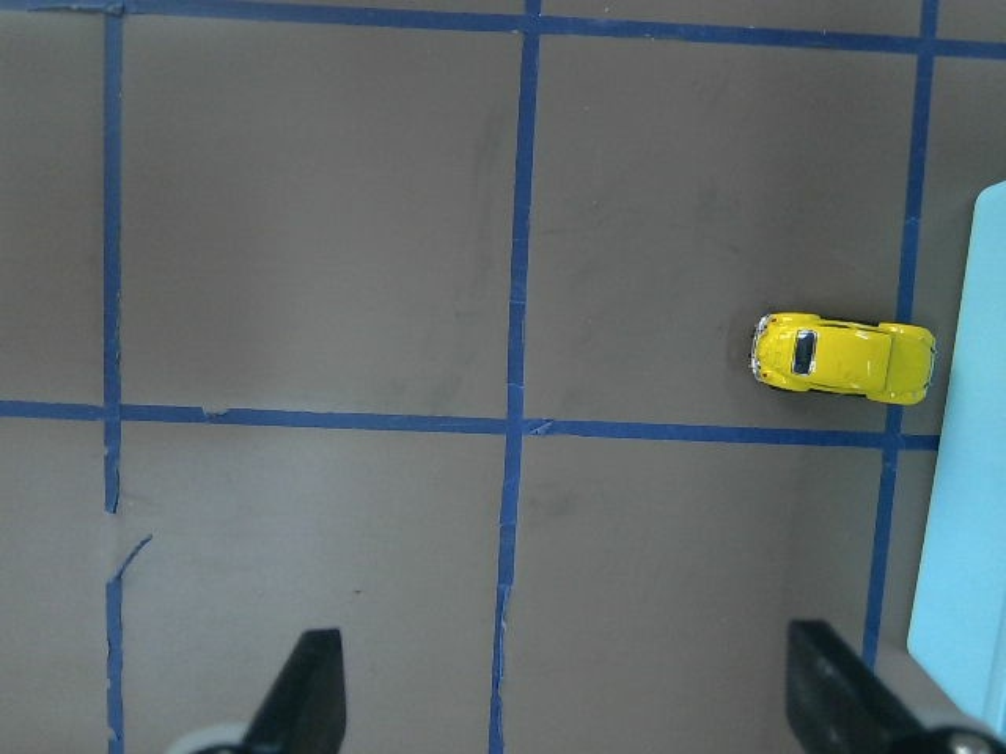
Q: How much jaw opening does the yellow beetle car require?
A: About 42mm.
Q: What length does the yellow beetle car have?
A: Estimated 103mm.
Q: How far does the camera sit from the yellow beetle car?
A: 419mm or so.
